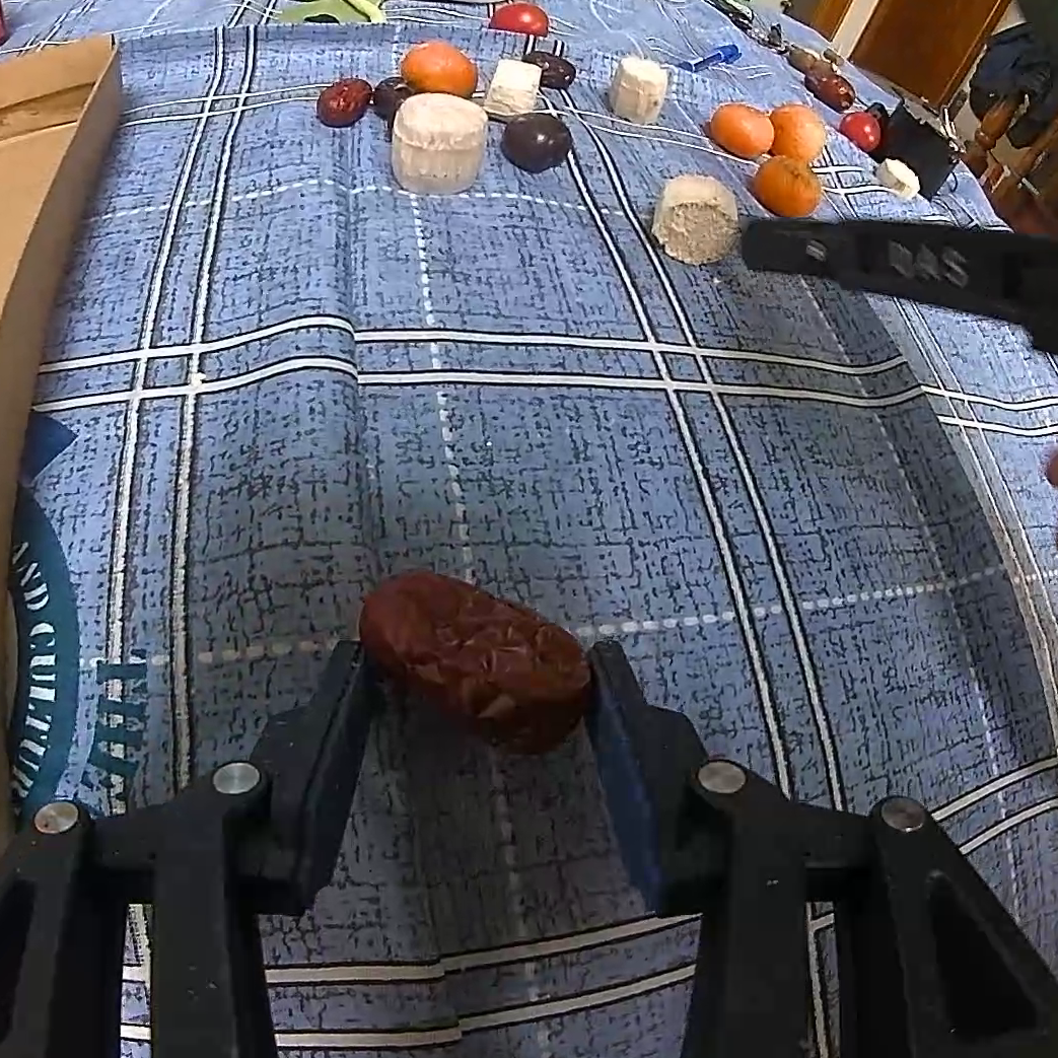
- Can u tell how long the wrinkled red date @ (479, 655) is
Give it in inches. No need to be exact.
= 2
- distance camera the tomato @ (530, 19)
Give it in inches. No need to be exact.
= 11
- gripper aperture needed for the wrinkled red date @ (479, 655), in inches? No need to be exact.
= 1
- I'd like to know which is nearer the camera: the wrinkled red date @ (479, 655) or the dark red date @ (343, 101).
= wrinkled red date
